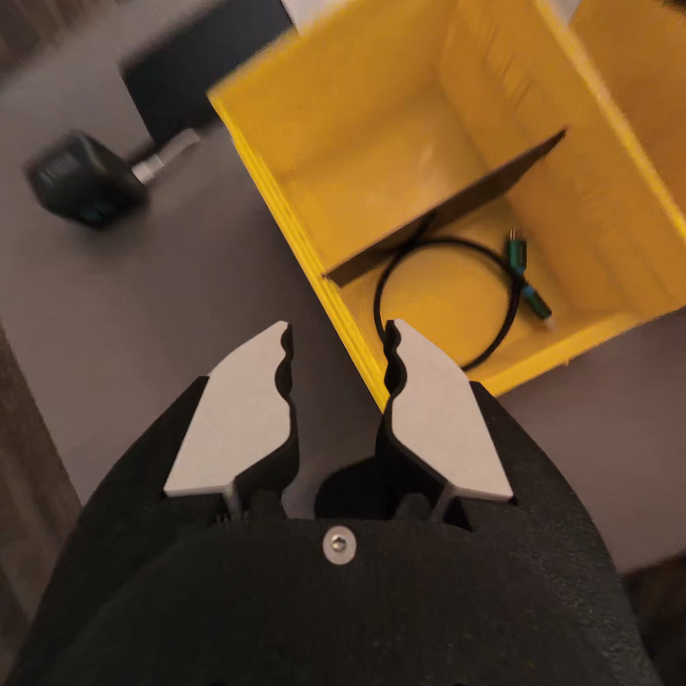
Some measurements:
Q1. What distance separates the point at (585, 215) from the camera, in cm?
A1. 21.9

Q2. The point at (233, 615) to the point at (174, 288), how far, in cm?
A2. 34.0

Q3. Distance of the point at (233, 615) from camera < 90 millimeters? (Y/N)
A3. Y

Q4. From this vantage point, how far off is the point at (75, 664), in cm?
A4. 3.7

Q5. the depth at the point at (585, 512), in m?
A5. 0.059

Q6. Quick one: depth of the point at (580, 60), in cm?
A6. 17.5

